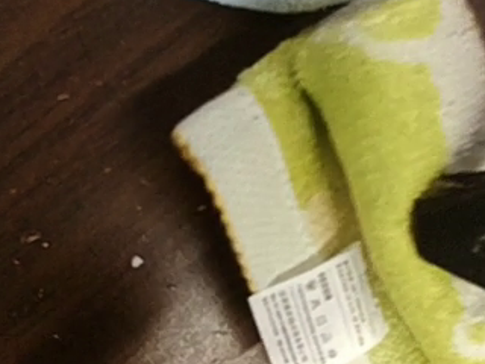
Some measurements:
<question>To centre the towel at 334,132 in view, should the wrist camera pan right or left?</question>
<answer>Right.</answer>
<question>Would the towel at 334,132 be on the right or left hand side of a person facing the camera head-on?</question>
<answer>Left.</answer>
